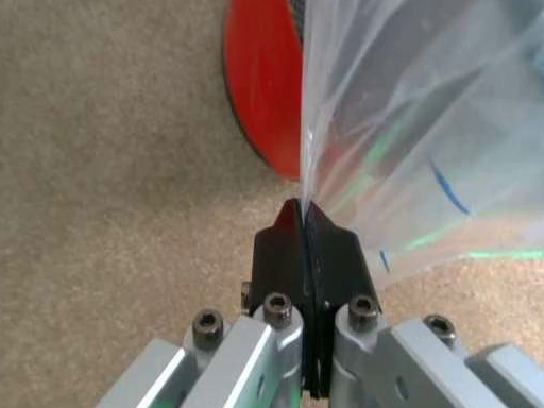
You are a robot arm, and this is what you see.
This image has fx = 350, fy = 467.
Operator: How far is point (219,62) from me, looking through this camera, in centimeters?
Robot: Point (219,62) is at a depth of 37.9 cm.
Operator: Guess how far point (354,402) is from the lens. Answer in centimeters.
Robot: The camera is separated from point (354,402) by 9.4 cm.
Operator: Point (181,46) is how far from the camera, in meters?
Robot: The depth of point (181,46) is 0.368 m.
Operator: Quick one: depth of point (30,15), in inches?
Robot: The camera is separated from point (30,15) by 12.9 in.
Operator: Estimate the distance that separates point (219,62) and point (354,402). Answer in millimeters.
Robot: Point (219,62) and point (354,402) are 335 mm apart.
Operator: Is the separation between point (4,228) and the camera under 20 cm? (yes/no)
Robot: No
